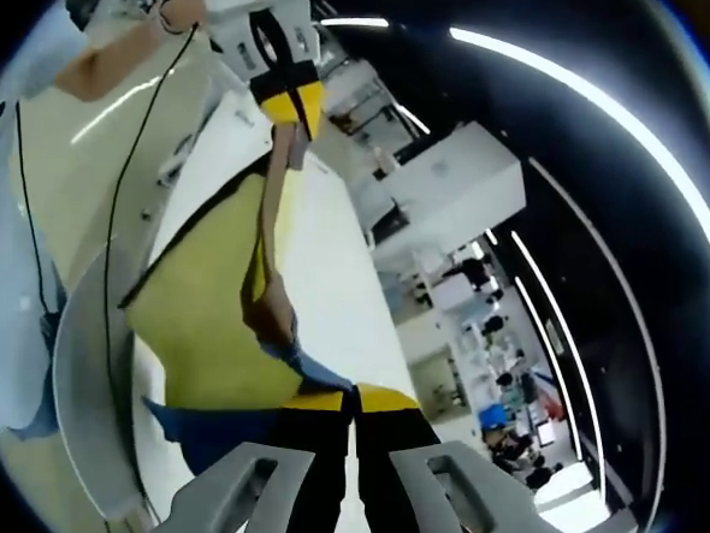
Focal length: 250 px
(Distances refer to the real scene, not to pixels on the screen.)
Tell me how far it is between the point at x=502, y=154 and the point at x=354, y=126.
5.78 m
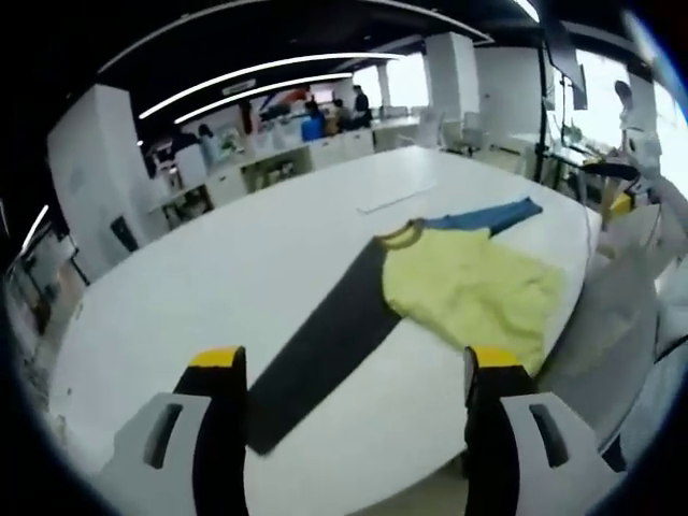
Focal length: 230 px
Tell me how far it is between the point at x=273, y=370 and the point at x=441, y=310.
0.27 m
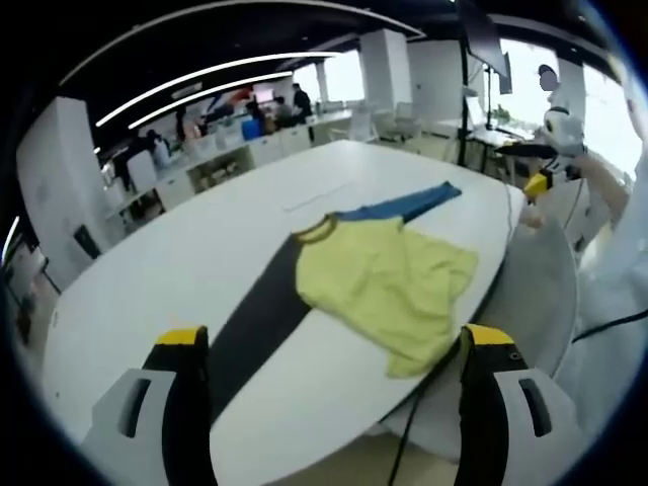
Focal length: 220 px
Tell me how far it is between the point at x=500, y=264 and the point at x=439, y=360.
0.27 m
